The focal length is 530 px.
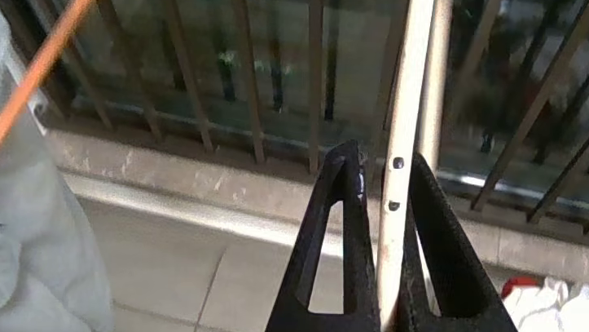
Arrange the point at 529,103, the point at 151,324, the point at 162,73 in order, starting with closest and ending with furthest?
the point at 529,103, the point at 162,73, the point at 151,324

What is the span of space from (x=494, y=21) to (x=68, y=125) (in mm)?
1067

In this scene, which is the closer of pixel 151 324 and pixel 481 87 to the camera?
pixel 481 87

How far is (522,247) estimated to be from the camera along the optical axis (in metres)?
1.178

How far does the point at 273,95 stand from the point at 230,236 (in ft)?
1.893

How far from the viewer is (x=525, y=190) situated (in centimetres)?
110.7

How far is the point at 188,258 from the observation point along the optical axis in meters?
1.486

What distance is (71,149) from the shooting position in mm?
1365

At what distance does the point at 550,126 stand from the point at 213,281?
3.108 feet

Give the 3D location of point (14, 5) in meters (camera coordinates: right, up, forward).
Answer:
(-0.538, 0.308, 1.052)

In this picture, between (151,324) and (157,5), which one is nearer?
(157,5)

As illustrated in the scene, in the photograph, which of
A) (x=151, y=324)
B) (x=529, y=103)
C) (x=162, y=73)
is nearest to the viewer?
(x=529, y=103)

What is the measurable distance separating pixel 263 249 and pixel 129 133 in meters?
0.473

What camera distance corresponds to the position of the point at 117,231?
5.024 feet

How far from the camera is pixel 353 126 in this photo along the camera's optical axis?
105.7 centimetres

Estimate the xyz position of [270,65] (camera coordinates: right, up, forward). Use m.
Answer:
(-0.044, 0.181, 0.967)

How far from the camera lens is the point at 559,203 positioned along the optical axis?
3.649ft

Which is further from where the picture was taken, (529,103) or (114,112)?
(114,112)

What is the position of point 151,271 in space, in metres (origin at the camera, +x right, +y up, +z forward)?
(-0.391, -0.290, 1.473)

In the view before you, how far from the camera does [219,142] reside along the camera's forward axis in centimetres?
127.0

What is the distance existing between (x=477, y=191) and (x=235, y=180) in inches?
22.33

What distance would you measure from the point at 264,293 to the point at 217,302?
128 millimetres

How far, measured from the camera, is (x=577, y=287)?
0.985 m
